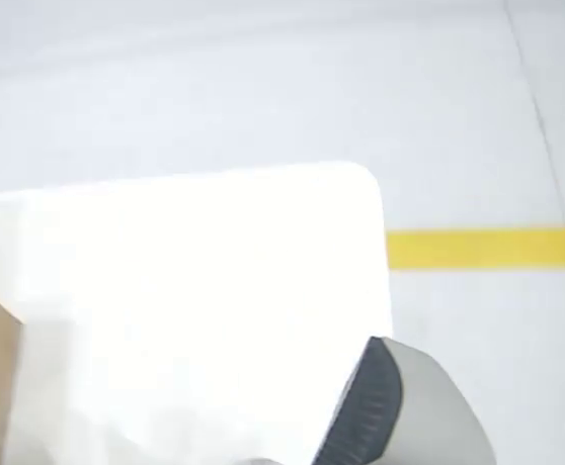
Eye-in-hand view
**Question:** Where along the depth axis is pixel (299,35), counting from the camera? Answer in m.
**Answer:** 1.511

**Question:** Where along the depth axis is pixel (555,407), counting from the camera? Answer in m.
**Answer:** 0.994

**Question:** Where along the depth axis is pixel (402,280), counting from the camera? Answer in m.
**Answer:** 1.127

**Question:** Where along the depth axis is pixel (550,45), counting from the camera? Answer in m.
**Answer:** 1.488

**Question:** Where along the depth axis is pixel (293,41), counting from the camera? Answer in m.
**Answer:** 1.500

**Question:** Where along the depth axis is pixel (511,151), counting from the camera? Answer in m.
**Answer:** 1.319

